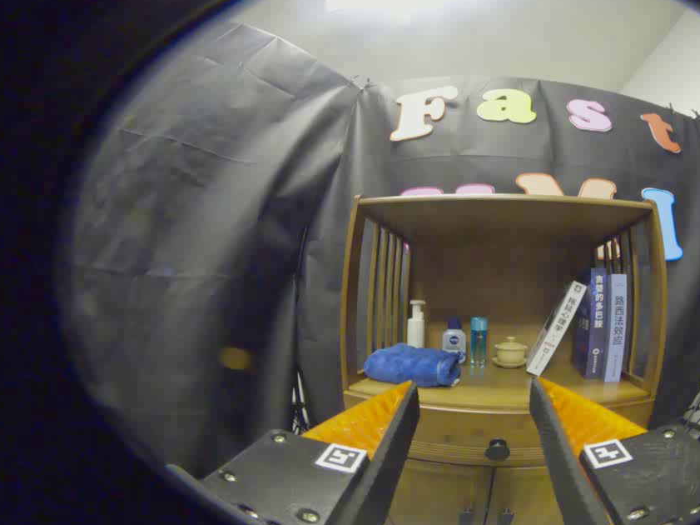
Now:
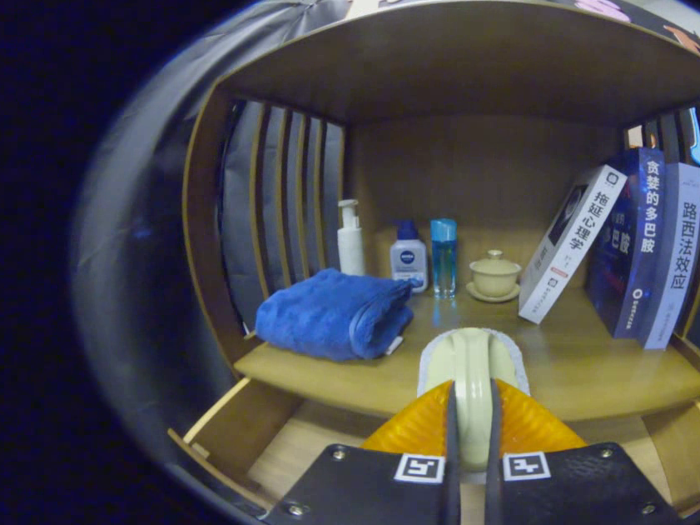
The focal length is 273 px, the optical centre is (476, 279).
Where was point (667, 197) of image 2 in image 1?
[608, 295]
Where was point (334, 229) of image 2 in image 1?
[404, 318]
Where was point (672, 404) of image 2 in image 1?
[618, 402]
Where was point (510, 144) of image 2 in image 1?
[520, 267]
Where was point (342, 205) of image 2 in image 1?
[413, 303]
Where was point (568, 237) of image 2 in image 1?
[554, 324]
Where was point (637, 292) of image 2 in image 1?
[595, 350]
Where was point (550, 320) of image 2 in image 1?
[546, 373]
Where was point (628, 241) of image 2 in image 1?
[588, 323]
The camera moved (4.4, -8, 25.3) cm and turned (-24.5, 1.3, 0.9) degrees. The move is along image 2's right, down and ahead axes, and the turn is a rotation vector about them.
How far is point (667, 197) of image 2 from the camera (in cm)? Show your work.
In image 1: (608, 295)
Lens distortion: too large to triangulate
Depth ≈ 23.7 cm
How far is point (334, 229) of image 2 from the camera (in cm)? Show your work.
In image 1: (404, 318)
Lens distortion: too large to triangulate
Depth ≈ 44.2 cm
